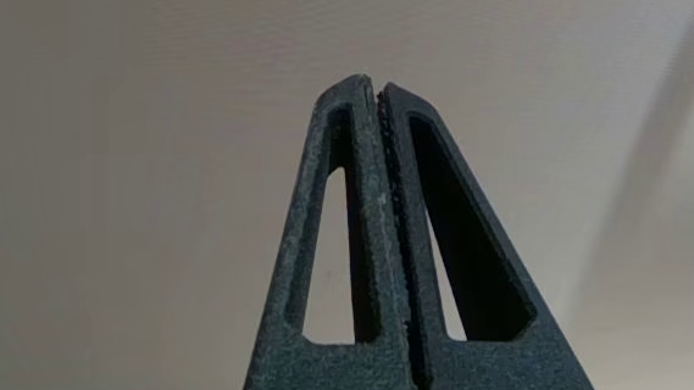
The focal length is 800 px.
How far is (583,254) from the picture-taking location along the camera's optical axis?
70.4 centimetres

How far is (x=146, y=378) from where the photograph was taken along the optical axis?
0.832m

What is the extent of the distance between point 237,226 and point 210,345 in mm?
173

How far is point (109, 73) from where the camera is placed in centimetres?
56.6

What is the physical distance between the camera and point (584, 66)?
56.9 centimetres

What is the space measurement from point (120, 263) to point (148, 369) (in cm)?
16.4

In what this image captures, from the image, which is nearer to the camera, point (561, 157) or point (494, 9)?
point (494, 9)

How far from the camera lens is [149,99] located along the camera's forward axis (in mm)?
583

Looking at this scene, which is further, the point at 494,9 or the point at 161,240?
the point at 161,240

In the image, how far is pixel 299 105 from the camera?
0.588 m

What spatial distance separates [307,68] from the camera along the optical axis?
1.859 ft

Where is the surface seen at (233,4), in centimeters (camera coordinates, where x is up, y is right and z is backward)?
(12.8, -7.7, -52.9)

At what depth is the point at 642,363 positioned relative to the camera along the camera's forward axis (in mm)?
817

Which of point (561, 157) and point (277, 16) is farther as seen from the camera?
point (561, 157)

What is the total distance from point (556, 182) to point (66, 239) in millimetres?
417

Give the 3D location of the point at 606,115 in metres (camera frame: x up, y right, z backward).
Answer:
(0.059, 0.192, -0.600)

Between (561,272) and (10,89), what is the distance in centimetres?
48.4

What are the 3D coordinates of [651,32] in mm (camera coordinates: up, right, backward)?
(111, 208, -550)

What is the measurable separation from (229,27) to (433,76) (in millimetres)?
149

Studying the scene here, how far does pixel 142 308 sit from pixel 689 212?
1.610ft

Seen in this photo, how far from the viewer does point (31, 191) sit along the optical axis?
25.50 inches
